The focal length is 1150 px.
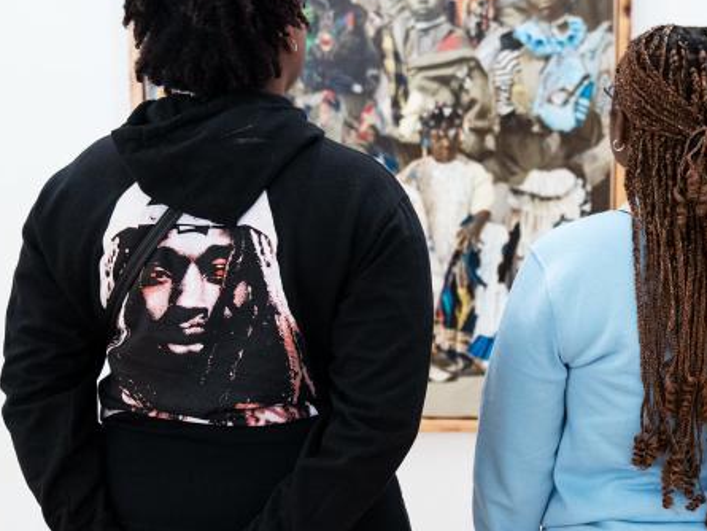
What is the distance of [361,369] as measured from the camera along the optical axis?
146cm

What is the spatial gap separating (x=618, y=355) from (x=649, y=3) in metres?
2.06

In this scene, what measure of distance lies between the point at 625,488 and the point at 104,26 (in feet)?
8.09

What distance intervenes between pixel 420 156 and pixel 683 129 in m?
1.90

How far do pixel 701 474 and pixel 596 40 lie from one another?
6.48 feet

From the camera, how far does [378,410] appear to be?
1.46 m

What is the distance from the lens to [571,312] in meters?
1.50

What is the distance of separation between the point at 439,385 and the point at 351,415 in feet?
6.67

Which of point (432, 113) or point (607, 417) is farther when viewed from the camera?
point (432, 113)

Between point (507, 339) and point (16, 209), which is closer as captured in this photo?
point (507, 339)

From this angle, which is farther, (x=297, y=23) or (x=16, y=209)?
(x=16, y=209)

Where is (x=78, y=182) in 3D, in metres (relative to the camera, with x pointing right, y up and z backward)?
(-0.36, 0.11, -1.55)

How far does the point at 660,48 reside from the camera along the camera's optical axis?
1.50 meters

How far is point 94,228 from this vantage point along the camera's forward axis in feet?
5.03

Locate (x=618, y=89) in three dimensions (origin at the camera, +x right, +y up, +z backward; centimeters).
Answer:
(37, 25, -158)

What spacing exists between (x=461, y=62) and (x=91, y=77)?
1116 millimetres

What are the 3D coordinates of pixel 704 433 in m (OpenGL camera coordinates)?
(0.48, -0.23, -1.52)

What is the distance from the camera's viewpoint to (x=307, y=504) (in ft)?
4.83

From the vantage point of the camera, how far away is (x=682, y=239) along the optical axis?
59.1 inches

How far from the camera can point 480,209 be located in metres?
3.38

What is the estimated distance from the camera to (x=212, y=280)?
1.47 metres
